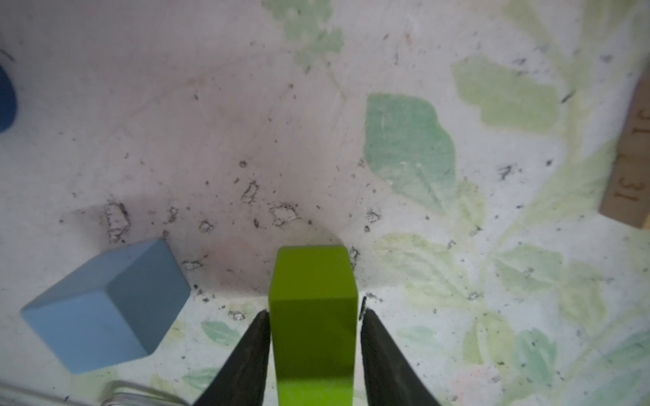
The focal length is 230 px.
Robot, is the light blue wooden cube under 4 centimeters from your finger tips? Answer yes or no.
No
